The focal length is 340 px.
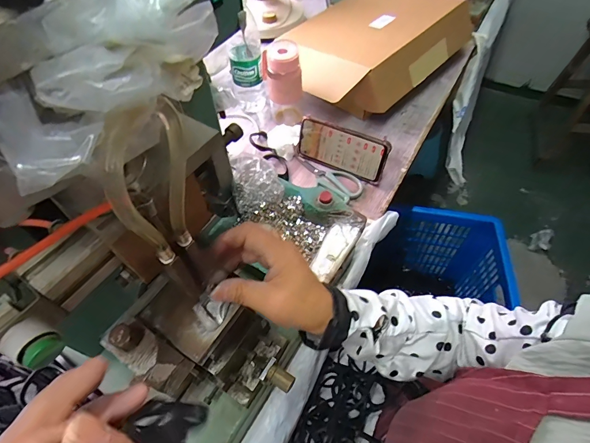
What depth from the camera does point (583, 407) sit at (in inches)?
8.17

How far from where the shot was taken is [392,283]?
4.222ft

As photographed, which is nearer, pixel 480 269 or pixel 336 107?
pixel 336 107

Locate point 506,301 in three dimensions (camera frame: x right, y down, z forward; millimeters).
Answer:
(572, 216, 925)

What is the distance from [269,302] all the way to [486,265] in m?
0.93

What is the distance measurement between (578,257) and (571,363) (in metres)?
1.44

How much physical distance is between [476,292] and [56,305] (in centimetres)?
116.3

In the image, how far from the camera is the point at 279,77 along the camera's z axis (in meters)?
0.64

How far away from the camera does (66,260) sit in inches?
7.22

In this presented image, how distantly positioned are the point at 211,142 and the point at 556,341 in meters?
0.28

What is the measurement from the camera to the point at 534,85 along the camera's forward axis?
1948 mm

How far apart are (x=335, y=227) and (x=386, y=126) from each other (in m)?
0.34

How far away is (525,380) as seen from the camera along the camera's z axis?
9.55 inches

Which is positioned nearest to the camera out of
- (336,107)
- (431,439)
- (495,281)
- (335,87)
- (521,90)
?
(431,439)

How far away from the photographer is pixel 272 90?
0.66 m

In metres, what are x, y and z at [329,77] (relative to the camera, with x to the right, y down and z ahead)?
(0.080, -0.334, 0.795)

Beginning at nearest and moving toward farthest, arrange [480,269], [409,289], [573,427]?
[573,427], [480,269], [409,289]

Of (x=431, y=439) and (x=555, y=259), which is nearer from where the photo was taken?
(x=431, y=439)

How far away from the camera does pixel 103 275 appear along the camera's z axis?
203 mm

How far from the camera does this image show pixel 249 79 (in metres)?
0.69

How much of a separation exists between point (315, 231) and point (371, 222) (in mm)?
125

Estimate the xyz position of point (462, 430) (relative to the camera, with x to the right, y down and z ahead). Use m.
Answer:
(0.121, 0.151, 0.248)

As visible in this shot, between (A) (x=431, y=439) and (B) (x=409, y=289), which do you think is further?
(B) (x=409, y=289)
